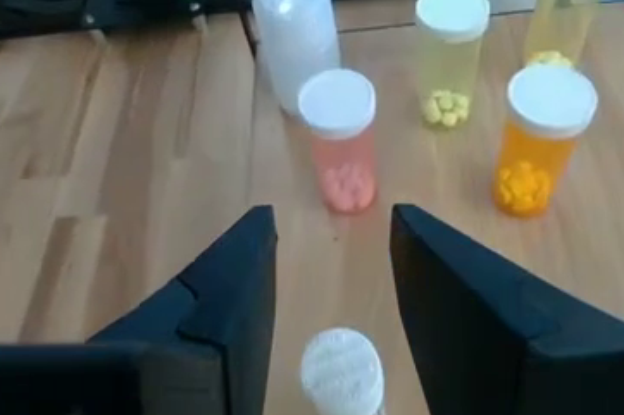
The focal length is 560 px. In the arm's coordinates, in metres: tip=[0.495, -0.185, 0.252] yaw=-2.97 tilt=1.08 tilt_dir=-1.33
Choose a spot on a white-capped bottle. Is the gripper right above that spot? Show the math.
White-capped bottle: at (342, 376)
Where the gripper would land: below the picture
Gap right in the picture ≈ -0.004 m
Gap up in the picture ≈ -0.016 m, ignoring height (the point only appears above the landing spot because of the viewpoint)
Picture right, in the arm's axes = (cos(yaw), sin(yaw)) = (cos(-2.97), sin(-2.97)) = (-0.985, -0.171)
Picture up, in the arm's axes = (-sin(yaw), cos(yaw)) = (0.171, -0.985)
Move = gap right × picture right + gap up × picture up = -0.004 × (-0.985, -0.171) + (-0.016) × (0.171, -0.985) = (0.001, 0.016) m
New position = tip + move = (0.495, -0.185) + (0.001, 0.016) = (0.496, -0.169) m
Length of the move = √(0.001² + 0.016²) = 0.016 m
Lined up (within 0.02 m)? 0.016 < 0.02, so yes
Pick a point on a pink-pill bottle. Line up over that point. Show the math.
Pink-pill bottle: at (338, 140)
Where the gripper would land: below the picture
Gap right in the picture ≈ 0.000 m
Gap up in the picture ≈ 0.063 m
Picture right, in the arm's axes = (cos(yaw), sin(yaw)) = (cos(-2.97), sin(-2.97)) = (-0.985, -0.171)
Picture up, in the arm's axes = (-sin(yaw), cos(yaw)) = (0.171, -0.985)
Move = gap right × picture right + gap up × picture up = 0.000 × (-0.985, -0.171) + 0.063 × (0.171, -0.985) = (0.011, -0.062) m
New position = tip + move = (0.495, -0.185) + (0.011, -0.062) = (0.506, -0.247) m
Length of the move = √(0.011² + (-0.062)²) = 0.063 m
Lined up to begin with (within 0.02 m)? 0.063 ≥ 0.02, so no
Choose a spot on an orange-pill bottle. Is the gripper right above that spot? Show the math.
Orange-pill bottle: at (540, 140)
Where the gripper would land: below the picture
Gap right in the picture ≈ 0.064 m
Gap up in the picture ≈ 0.057 m
Picture right, in the arm's axes = (cos(yaw), sin(yaw)) = (cos(-2.97), sin(-2.97)) = (-0.985, -0.171)
Picture up, in the arm's axes = (-sin(yaw), cos(yaw)) = (0.171, -0.985)
Move = gap right × picture right + gap up × picture up = 0.064 × (-0.985, -0.171) + 0.057 × (0.171, -0.985) = (-0.053, -0.067) m
New position = tip + move = (0.495, -0.185) + (-0.053, -0.067) = (0.442, -0.252) m
Length of the move = √((-0.053)² + (-0.067)²) = 0.085 m
Lined up (within 0.02 m)? 0.085 ≥ 0.02, so no
